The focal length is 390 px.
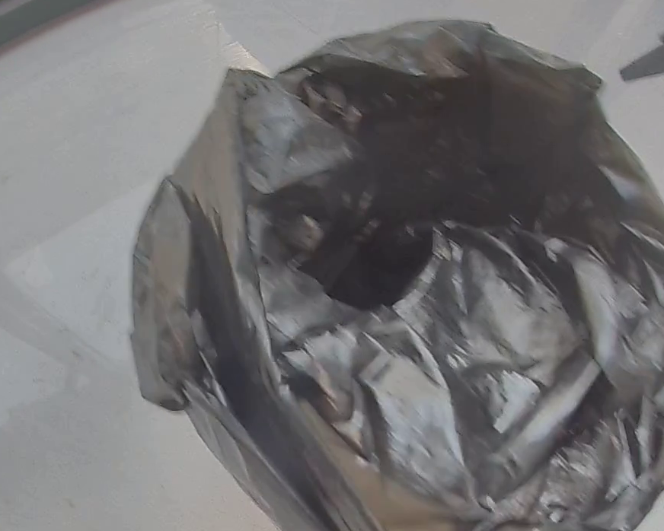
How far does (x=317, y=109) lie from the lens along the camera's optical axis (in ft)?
0.546

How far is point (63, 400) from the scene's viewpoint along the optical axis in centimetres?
28.6

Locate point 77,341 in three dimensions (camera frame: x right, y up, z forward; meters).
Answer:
(-0.235, -0.062, 0.314)

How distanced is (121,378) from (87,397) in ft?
0.120

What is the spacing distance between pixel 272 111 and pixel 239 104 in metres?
0.014

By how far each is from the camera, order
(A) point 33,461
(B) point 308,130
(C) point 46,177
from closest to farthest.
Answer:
(B) point 308,130
(A) point 33,461
(C) point 46,177

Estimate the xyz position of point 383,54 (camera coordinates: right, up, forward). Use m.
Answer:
(0.025, 0.091, 0.172)

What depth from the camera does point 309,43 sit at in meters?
0.570

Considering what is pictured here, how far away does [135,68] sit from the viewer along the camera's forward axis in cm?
48.9

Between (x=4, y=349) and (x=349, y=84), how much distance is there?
0.373 meters

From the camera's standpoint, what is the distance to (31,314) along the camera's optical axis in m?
0.314

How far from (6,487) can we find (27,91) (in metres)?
0.520

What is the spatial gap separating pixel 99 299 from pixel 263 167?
28.0cm

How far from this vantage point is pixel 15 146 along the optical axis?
1.314 feet

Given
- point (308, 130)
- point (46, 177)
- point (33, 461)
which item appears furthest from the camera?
point (46, 177)

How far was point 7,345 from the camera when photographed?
0.964 feet

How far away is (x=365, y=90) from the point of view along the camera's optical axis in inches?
6.84

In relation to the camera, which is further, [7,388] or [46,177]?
[46,177]

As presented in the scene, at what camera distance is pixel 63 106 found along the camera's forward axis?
44.1cm

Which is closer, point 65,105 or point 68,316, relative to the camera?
point 68,316

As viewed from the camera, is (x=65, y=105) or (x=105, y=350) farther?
(x=65, y=105)

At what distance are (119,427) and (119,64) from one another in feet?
1.593

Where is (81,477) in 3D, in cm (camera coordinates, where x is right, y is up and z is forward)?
(-21.3, -17.8, 26.0)
